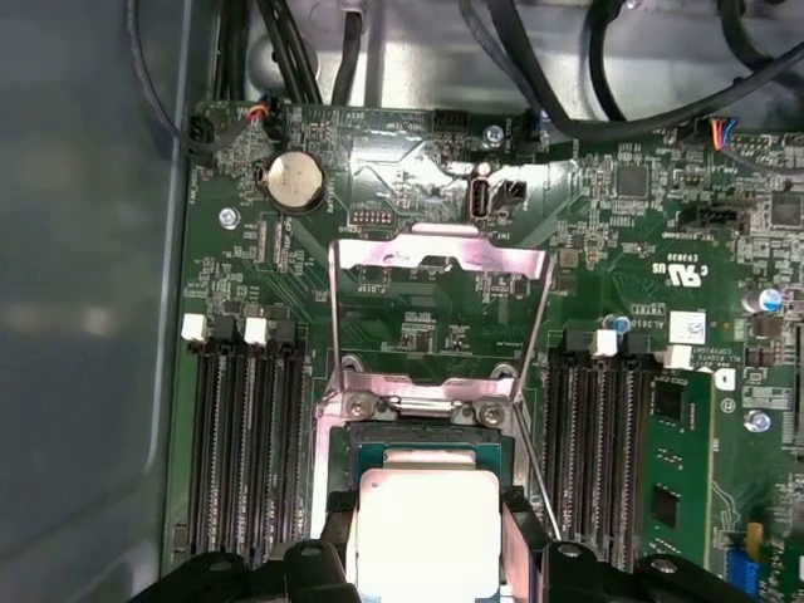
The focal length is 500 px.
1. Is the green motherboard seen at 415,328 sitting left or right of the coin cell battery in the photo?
right
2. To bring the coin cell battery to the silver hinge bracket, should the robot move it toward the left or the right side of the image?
right
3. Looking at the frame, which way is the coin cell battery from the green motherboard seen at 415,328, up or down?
up
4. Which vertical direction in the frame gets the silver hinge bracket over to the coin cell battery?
up
